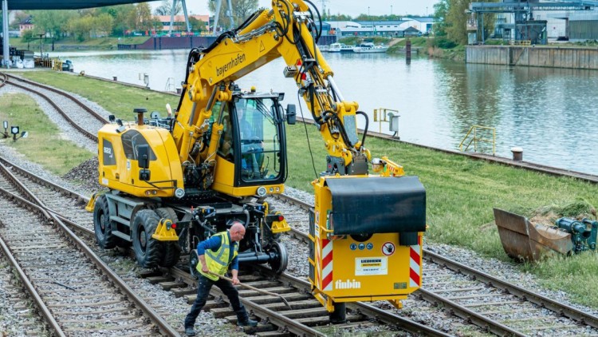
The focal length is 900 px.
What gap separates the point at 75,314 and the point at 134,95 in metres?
45.2

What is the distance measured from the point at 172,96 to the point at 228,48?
42522mm

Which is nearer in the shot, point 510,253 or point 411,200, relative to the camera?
point 411,200

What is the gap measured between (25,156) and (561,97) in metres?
44.5

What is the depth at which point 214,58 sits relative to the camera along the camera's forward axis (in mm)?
14633

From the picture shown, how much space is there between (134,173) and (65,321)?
3.64 meters

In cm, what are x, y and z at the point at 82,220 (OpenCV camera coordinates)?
(-493, 117, 2048)

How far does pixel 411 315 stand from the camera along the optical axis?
42.0 ft

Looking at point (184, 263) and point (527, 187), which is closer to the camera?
point (184, 263)

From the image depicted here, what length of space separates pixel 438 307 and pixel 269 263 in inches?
128

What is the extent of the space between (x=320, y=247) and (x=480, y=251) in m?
6.49

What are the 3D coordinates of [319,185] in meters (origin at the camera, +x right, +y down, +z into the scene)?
(0.26, 0.22, 11.35)

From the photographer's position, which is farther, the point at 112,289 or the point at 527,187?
the point at 527,187

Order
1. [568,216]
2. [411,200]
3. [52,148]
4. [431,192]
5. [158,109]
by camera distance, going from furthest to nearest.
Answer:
1. [158,109]
2. [52,148]
3. [431,192]
4. [568,216]
5. [411,200]

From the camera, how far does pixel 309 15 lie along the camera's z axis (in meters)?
12.4

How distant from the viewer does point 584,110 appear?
186ft

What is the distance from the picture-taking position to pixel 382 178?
36.9ft

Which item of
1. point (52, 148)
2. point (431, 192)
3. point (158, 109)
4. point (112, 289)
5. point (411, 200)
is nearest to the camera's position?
point (411, 200)

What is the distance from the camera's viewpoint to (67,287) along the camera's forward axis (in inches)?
574

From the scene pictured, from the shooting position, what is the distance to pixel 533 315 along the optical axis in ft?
42.8

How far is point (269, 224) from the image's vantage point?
15.1 meters

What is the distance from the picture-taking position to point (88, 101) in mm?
50656

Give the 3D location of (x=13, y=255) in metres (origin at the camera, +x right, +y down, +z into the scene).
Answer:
(-5.36, 1.63, 16.92)
